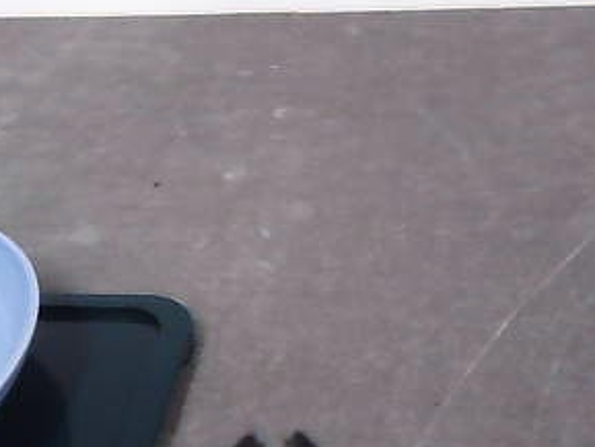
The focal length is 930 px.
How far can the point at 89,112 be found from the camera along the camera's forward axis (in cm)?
56.5

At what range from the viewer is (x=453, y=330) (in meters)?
0.361

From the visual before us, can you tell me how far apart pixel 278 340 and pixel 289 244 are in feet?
0.236

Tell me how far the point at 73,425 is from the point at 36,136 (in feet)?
0.858

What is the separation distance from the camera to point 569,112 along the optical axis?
0.538 metres

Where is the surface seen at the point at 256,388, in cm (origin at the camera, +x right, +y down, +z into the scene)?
(-1.5, 6.0, 33.5)

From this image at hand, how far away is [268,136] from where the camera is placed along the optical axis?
1.720ft

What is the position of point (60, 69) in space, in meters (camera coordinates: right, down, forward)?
(-0.162, -0.105, 0.634)

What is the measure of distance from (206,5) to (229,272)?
37.6 centimetres

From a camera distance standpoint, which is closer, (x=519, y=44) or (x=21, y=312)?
(x=21, y=312)

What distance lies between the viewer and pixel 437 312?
37.2cm

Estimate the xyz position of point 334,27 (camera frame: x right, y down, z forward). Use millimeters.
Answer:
(27, -144, 686)

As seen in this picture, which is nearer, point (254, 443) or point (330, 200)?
point (254, 443)

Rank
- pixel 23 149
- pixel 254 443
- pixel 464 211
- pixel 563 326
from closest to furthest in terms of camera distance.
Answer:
pixel 254 443 → pixel 563 326 → pixel 464 211 → pixel 23 149

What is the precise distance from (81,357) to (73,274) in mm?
65

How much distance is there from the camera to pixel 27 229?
441 millimetres

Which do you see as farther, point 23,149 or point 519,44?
point 519,44

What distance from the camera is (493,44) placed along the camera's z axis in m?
0.641

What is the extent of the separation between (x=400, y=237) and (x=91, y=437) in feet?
0.572

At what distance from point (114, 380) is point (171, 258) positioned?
8.8 cm

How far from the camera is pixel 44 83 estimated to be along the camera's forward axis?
611 millimetres

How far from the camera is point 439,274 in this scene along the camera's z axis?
0.395 meters

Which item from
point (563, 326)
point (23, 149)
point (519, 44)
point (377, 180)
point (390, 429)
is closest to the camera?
point (390, 429)
